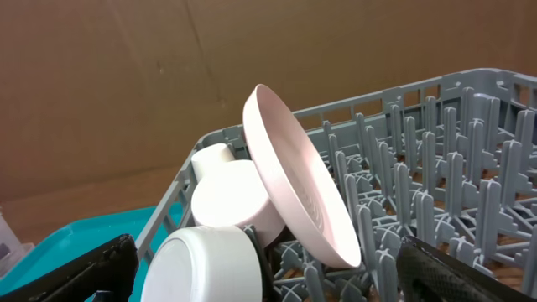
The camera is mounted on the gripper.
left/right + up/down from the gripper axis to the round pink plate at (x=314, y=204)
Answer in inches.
right by 2.0 inches; down by 4.0 inches
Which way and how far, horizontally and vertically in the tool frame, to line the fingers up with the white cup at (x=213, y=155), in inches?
left by 3.0 inches; down by 3.9 inches
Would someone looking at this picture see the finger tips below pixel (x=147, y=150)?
yes
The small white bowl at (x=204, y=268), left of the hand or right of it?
left
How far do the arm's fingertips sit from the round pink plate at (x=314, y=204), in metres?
around 0.202 metres
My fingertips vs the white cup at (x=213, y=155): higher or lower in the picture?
lower
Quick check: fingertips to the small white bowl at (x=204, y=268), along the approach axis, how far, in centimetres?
around 6.9 centimetres
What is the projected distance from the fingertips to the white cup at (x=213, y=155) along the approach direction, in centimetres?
around 27.8 centimetres
